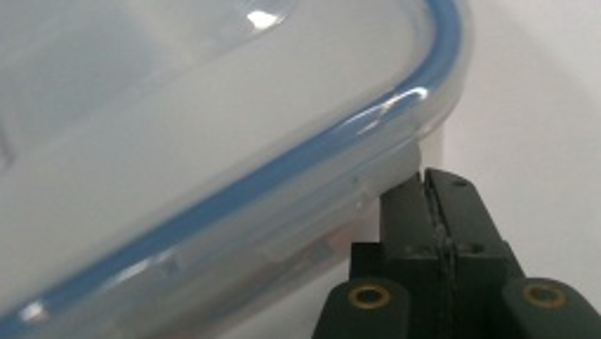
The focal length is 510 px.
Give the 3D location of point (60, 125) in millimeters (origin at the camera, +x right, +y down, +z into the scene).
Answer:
(-77, -14, 182)

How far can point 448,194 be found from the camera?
100mm

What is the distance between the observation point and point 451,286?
77mm

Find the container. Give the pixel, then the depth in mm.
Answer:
(116, 88), 183 mm

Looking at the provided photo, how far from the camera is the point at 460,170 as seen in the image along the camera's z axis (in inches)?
5.66

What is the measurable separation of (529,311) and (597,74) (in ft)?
0.367

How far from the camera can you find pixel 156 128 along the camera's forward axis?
17.4 cm

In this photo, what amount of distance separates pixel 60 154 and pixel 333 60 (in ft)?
0.305

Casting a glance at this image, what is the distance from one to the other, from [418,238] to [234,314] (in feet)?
0.195

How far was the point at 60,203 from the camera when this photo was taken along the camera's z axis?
16.6 cm

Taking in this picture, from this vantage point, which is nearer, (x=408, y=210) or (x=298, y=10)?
(x=408, y=210)

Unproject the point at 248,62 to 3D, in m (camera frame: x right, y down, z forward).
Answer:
(-0.016, -0.036, 0.177)

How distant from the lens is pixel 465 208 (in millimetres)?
91

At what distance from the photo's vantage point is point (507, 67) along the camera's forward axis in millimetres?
153

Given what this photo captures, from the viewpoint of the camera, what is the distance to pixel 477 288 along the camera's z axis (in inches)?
2.96

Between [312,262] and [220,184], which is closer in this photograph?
[312,262]

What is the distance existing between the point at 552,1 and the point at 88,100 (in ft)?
0.516

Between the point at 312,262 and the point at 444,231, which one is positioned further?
the point at 312,262
